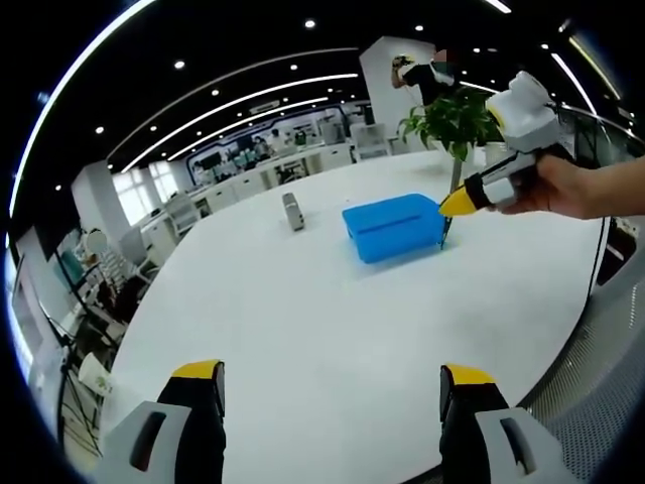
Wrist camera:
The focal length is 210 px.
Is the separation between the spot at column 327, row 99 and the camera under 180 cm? No
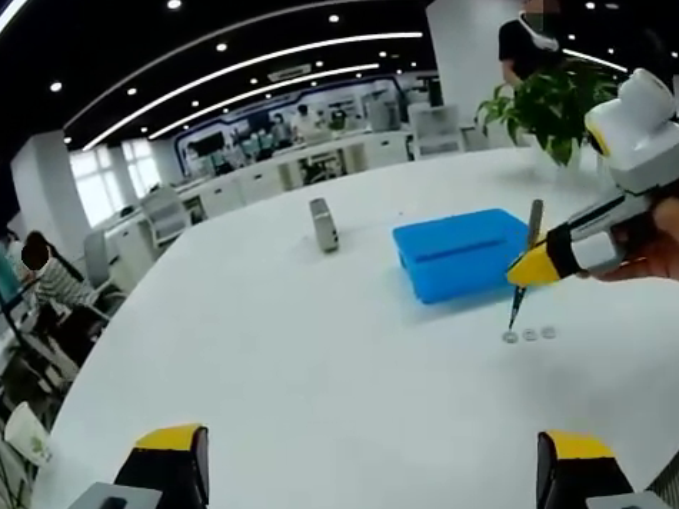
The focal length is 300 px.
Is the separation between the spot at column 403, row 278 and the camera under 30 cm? No
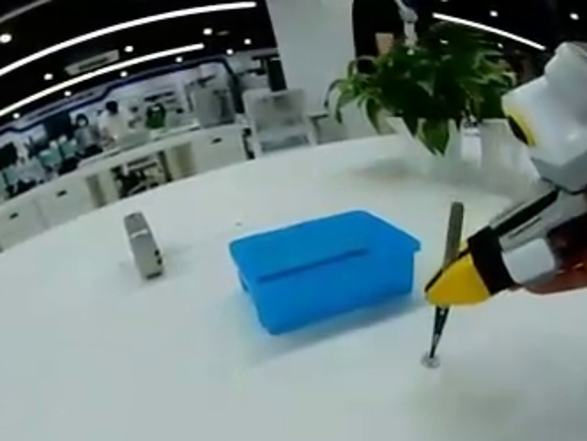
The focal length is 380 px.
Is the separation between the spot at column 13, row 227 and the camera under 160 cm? No
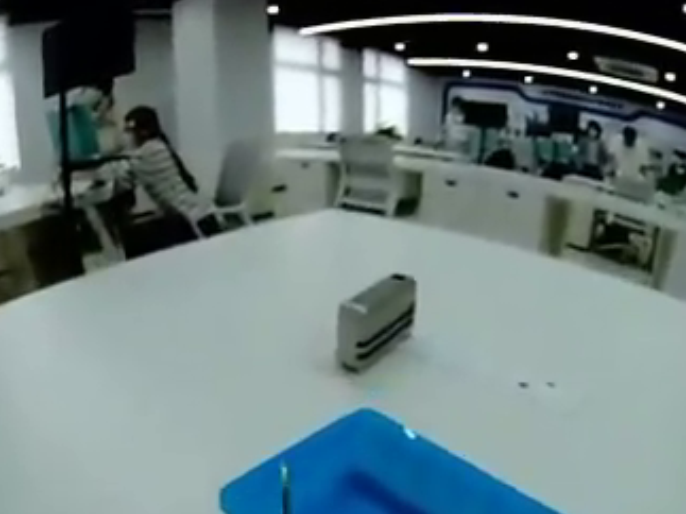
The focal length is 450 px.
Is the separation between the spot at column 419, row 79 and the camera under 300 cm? No
